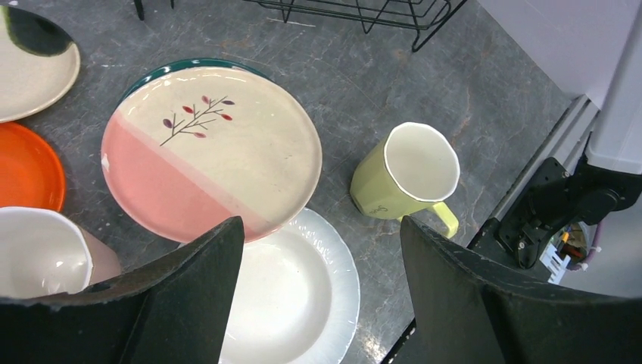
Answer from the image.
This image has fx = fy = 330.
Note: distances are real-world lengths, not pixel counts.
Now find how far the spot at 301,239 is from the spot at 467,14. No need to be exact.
53 cm.
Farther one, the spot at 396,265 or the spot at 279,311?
The spot at 396,265.
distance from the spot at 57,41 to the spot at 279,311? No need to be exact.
36 cm.
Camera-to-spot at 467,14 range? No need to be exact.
60 cm.
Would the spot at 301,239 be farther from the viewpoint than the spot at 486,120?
No.
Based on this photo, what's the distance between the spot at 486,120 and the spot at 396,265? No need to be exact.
29 cm.
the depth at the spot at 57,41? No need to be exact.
34 cm.
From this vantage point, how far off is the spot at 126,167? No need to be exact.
30 cm.
